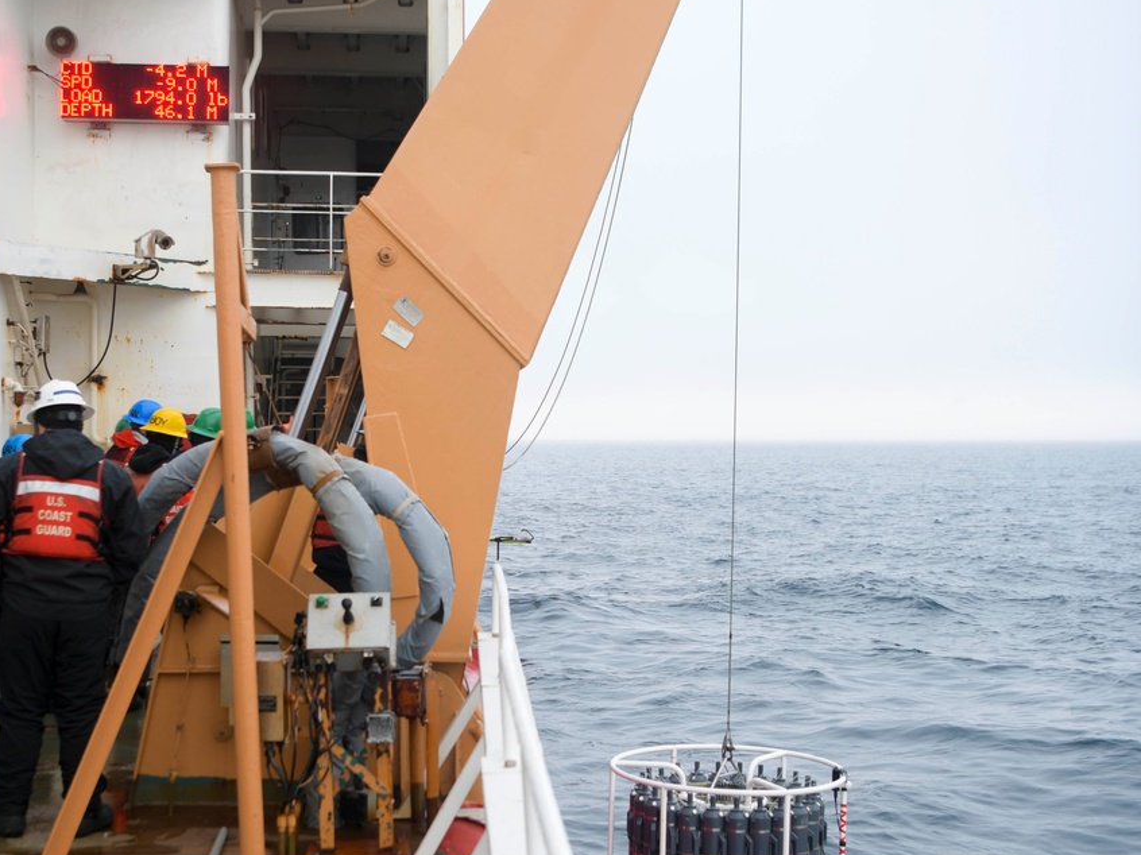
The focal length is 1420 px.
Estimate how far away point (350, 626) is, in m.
5.559
